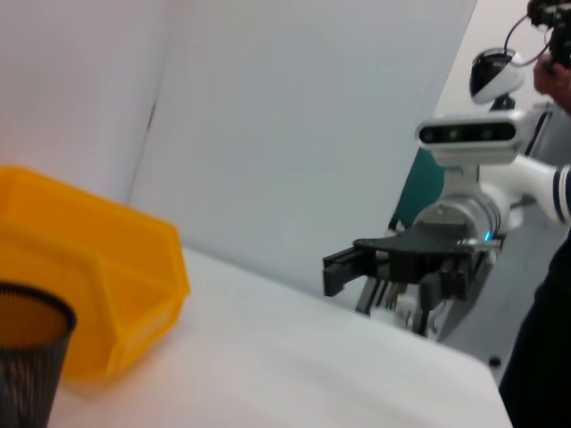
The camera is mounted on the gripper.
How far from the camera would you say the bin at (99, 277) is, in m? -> Around 0.405 meters.
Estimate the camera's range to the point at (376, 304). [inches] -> Around 98.7 inches.
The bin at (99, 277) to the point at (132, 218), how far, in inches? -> Around 5.4 inches.
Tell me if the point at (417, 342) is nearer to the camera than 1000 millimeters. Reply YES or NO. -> YES.
